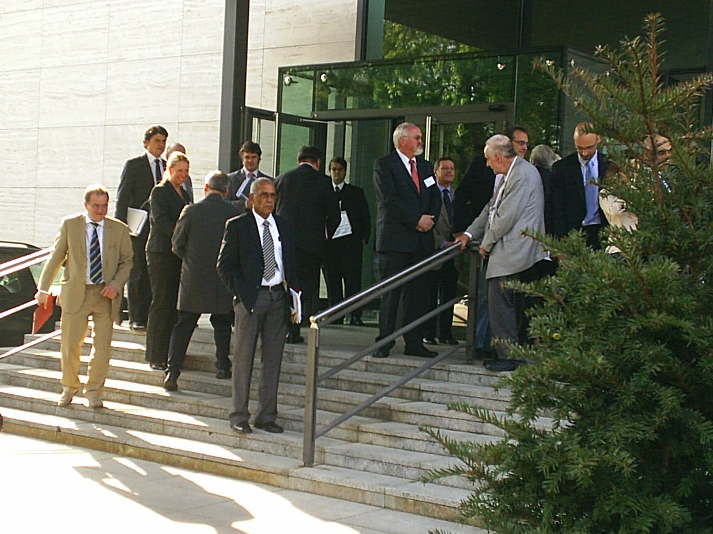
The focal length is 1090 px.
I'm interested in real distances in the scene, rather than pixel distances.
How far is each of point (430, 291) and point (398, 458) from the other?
106 inches

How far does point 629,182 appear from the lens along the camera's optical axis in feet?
11.2

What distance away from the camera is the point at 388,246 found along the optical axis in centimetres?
939

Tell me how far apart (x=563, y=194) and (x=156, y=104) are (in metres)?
8.65

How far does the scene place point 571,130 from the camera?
1107 cm

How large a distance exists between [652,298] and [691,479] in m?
0.56

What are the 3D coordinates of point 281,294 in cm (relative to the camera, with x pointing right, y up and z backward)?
(-57, -21, -832)

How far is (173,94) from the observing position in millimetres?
15609

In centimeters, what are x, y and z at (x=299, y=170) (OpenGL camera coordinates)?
(-54, 91, -1034)

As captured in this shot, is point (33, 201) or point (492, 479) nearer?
point (492, 479)

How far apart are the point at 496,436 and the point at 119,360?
467 cm

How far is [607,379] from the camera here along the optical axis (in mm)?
3236

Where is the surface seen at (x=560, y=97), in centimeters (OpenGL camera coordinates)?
(205, 171, -1096)

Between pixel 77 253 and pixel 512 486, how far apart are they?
667 centimetres

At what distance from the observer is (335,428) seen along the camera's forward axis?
8258 mm

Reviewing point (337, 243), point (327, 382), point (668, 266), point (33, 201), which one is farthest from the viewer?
point (33, 201)

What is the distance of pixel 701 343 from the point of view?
10.3 ft

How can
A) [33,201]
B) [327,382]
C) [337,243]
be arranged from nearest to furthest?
1. [327,382]
2. [337,243]
3. [33,201]

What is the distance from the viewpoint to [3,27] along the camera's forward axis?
18.2 m

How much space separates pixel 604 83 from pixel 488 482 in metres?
1.31

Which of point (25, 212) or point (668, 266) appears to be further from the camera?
point (25, 212)

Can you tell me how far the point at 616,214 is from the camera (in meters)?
5.14
